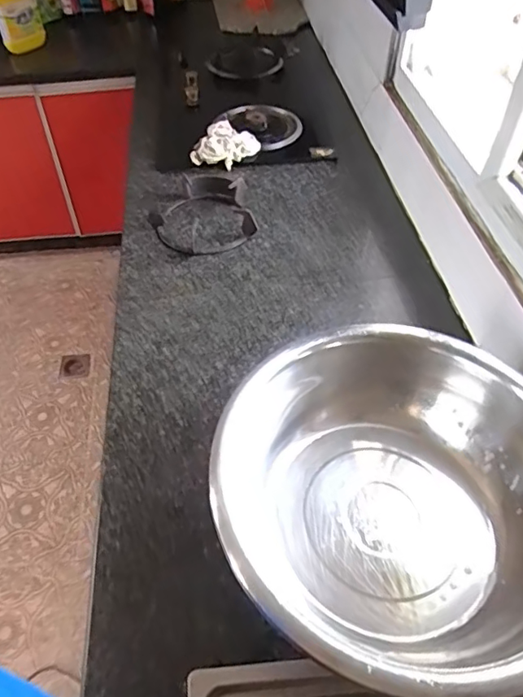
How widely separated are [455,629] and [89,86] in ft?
5.28

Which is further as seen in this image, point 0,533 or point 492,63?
point 0,533

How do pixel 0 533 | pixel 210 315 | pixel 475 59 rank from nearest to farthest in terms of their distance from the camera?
1. pixel 210 315
2. pixel 475 59
3. pixel 0 533

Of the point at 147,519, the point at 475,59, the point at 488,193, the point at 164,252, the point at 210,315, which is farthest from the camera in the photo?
the point at 475,59

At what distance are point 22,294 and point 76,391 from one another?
19.46 inches

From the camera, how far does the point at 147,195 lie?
3.689 feet

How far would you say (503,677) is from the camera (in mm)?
478

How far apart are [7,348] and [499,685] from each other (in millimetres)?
1704

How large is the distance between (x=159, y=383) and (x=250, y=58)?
3.563ft

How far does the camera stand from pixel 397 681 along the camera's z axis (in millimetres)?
469

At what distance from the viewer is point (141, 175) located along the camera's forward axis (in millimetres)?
1147

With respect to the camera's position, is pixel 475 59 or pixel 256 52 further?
pixel 256 52

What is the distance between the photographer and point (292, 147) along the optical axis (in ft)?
3.99

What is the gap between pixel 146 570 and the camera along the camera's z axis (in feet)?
2.08

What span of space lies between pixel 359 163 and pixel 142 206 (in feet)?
1.60

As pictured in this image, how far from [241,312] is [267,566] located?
43.8 centimetres

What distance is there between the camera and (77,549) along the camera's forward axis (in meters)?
1.35

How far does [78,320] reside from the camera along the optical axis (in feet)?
6.14

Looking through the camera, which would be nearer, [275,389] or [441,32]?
[275,389]

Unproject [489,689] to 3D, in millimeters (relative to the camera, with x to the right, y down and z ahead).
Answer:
(186, 280, 472)

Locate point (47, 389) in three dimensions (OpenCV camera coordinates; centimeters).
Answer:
(-67.1, 12.6, 163.7)

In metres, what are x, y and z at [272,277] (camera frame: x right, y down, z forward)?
(0.019, -0.130, 0.966)

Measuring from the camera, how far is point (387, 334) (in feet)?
2.29
